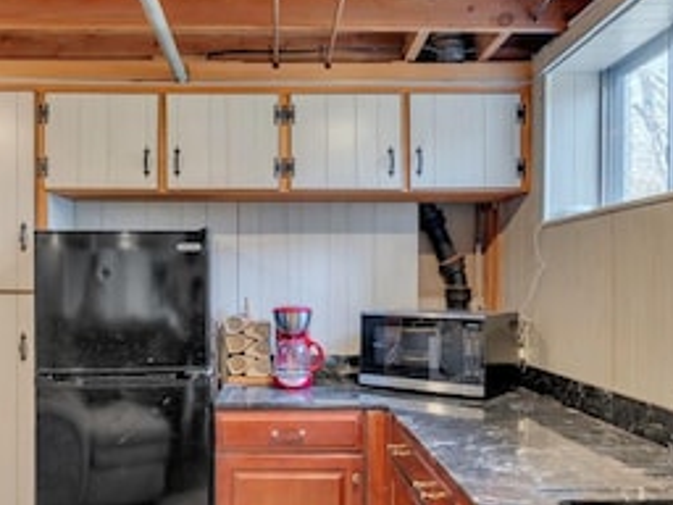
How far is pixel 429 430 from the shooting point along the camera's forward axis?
2275mm

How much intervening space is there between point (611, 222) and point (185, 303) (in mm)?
1510

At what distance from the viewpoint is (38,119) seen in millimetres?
3022

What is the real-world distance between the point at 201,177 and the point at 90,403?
1049 mm

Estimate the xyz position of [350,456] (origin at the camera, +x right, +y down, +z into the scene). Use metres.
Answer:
(0.05, 0.78, 2.66)

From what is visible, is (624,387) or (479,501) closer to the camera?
(479,501)

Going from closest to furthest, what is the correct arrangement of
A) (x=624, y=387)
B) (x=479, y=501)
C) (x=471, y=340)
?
(x=479, y=501) < (x=624, y=387) < (x=471, y=340)

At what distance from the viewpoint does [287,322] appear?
3146mm

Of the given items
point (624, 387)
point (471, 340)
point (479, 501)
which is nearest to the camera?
point (479, 501)

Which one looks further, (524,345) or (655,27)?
(524,345)

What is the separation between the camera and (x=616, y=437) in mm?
2157

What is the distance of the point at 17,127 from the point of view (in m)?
3.02

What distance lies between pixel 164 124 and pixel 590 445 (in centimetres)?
208

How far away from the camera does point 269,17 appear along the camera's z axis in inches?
112

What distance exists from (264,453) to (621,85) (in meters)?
1.94

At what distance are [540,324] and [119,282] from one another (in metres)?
1.66

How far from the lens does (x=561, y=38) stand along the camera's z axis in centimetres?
289

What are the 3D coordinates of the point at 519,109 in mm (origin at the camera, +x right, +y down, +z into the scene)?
(772, -595, 3171)

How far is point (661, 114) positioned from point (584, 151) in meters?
0.46

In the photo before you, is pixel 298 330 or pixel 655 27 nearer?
pixel 655 27

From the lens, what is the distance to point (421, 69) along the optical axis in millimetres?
3185

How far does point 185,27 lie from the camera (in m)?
2.79

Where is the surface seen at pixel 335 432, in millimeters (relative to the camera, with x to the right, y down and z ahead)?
(-9, 689, 2677)
